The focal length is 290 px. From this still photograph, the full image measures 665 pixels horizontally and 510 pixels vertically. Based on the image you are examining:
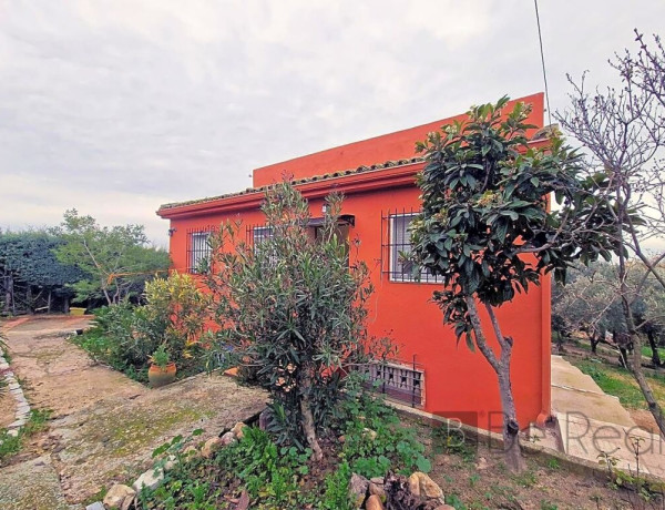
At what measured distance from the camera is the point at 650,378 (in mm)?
9703

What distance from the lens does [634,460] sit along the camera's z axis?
3783 mm

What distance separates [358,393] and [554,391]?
5.41 meters

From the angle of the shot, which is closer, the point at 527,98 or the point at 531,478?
the point at 531,478

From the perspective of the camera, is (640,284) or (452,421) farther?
(452,421)

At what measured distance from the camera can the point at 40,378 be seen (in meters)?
6.73

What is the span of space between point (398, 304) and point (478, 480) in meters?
2.72

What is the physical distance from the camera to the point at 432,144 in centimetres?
361

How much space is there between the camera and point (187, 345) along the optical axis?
23.5 ft

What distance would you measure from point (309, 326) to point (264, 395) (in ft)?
9.48

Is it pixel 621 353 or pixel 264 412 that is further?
pixel 264 412

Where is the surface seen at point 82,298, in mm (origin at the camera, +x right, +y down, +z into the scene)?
(-11189, 1960, 13102)

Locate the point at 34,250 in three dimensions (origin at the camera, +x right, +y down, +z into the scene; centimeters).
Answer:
(-1450, -24, 1426)

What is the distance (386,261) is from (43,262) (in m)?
17.4

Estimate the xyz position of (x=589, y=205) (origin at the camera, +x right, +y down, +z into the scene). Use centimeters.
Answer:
(256, -49, 292)

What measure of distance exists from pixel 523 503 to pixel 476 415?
1.84 metres

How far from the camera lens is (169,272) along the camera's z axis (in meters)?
10.4

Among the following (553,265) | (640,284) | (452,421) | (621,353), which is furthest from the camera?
(452,421)

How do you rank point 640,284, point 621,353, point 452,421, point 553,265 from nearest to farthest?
point 640,284 < point 621,353 < point 553,265 < point 452,421

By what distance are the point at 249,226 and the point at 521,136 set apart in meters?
6.11

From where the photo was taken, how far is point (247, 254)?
3.52 meters

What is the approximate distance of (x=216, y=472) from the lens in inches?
128

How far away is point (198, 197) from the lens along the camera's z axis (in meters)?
9.82
